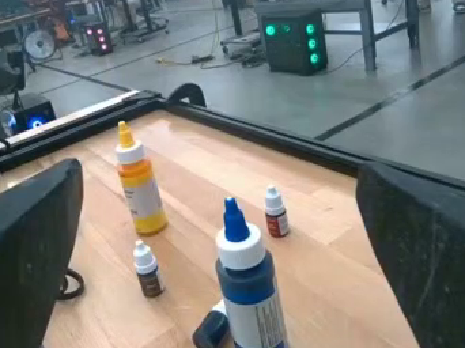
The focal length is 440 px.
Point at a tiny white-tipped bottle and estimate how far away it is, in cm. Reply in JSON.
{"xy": [275, 207], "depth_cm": 38.7}
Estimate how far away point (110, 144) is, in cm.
71.7
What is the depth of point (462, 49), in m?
3.28
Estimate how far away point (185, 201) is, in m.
0.49
